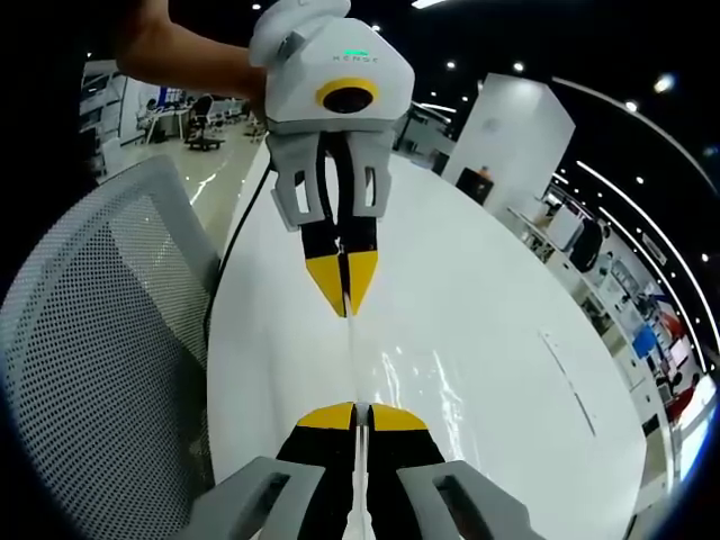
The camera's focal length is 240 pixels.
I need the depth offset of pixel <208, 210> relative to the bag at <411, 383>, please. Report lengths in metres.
1.490
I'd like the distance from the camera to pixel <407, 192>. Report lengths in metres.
0.826
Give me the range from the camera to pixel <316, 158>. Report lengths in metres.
0.139
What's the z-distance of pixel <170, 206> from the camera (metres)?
0.206
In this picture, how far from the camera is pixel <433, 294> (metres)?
0.384
